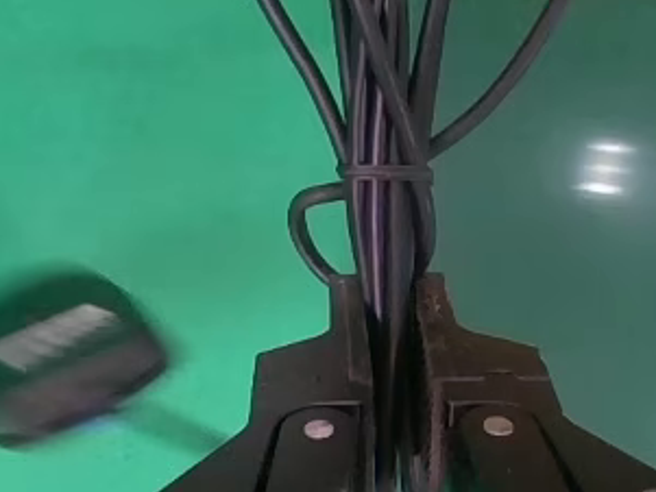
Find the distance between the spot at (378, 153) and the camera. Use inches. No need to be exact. approx. 5 inches
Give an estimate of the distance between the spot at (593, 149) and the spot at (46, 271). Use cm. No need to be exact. approx. 31 centimeters
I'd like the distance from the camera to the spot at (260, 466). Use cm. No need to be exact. approx. 11 centimeters
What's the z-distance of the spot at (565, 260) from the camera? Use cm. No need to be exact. approx. 54 centimeters
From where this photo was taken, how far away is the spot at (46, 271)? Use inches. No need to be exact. approx. 15 inches
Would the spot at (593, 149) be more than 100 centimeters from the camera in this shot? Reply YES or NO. NO
